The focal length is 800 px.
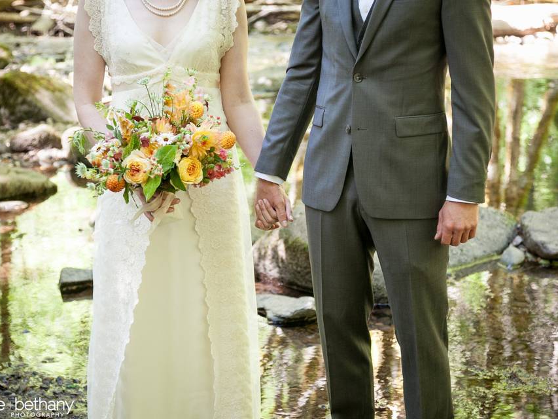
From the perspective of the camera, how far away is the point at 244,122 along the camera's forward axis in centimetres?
293

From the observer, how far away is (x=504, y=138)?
8.57m

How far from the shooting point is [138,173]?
239cm

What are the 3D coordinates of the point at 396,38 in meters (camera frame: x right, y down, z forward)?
(0.35, -0.50, 2.35)

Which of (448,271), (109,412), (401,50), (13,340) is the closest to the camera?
(401,50)

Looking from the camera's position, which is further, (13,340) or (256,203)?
(13,340)

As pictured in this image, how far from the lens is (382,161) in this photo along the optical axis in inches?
95.9

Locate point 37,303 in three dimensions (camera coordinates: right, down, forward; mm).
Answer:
(-1474, 573, 4871)

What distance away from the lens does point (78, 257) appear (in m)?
5.63

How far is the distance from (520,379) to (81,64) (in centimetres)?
241

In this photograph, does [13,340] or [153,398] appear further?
[13,340]

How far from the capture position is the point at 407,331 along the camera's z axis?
2.47 m

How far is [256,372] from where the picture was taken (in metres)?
3.07

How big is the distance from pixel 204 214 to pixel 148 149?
503 millimetres

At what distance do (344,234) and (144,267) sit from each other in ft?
2.50

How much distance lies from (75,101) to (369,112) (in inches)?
43.9

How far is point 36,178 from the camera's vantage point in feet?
23.6

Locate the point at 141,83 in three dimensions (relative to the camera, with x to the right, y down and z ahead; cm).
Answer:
(-44, -41, 257)

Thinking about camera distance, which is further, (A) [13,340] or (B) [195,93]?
(A) [13,340]

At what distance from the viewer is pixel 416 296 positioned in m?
2.43

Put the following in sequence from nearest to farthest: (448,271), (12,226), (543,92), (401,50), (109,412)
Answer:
(401,50) < (109,412) < (448,271) < (12,226) < (543,92)

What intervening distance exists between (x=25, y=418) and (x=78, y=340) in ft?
3.08

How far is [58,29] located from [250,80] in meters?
7.02
